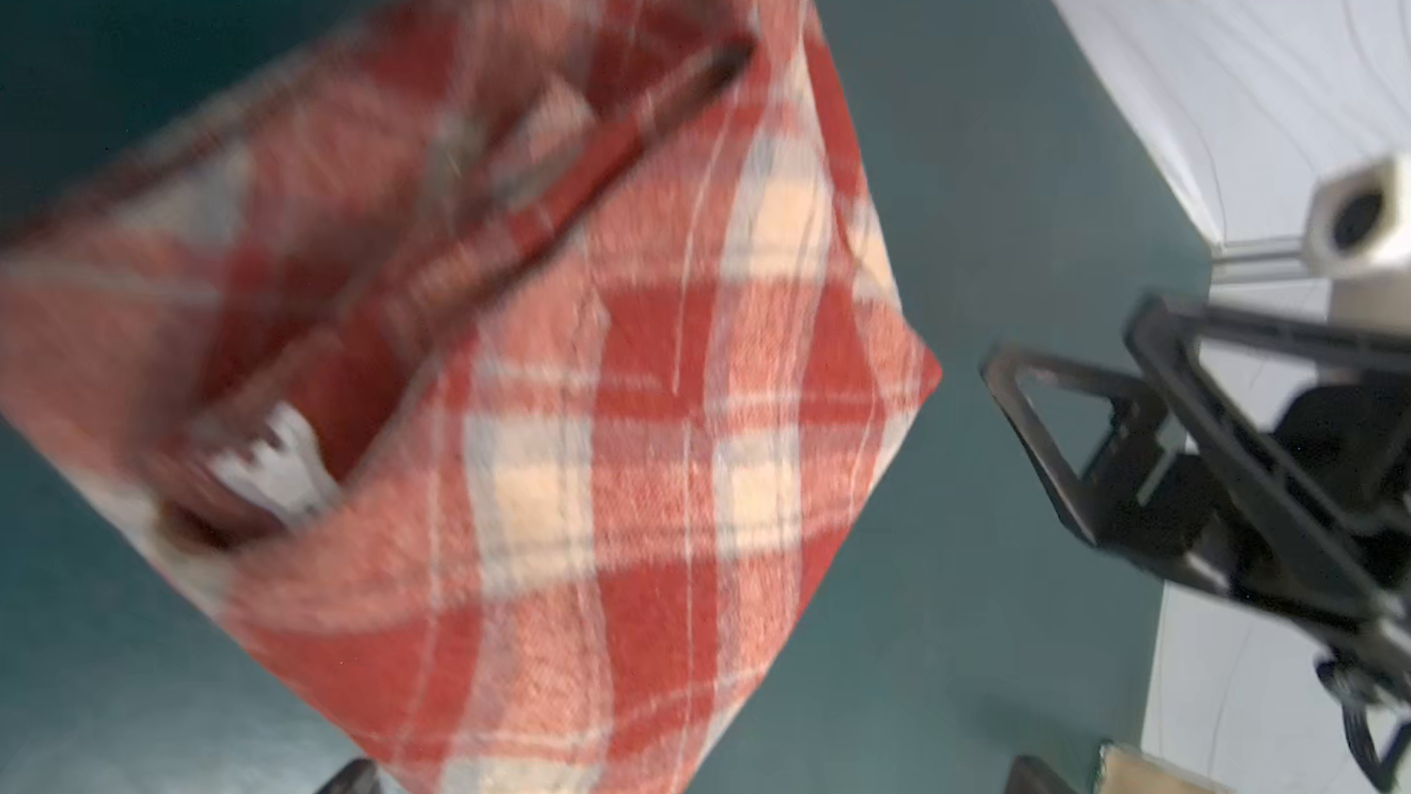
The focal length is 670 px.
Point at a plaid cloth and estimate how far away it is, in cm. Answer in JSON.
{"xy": [463, 350], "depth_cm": 13.5}
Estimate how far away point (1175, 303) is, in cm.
16.2
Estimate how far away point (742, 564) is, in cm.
18.5
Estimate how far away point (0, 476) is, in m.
0.14
